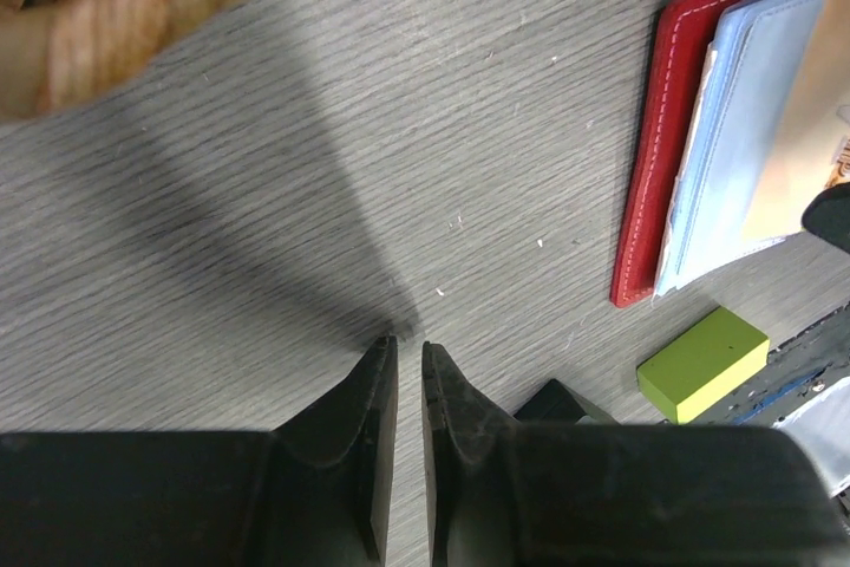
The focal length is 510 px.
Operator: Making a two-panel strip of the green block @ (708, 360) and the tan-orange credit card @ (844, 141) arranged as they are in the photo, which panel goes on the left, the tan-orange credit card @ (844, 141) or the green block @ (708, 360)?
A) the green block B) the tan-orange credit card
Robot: A
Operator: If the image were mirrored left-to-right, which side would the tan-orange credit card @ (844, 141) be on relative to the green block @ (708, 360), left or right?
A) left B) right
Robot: A
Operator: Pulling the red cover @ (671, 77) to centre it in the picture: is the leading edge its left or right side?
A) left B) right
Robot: A
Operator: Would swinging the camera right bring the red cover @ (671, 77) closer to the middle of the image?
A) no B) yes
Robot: B
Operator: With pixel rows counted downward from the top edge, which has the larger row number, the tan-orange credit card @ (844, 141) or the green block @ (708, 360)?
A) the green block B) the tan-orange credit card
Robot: A
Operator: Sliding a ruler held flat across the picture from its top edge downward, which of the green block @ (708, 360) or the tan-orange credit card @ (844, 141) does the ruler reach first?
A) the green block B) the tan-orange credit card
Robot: B
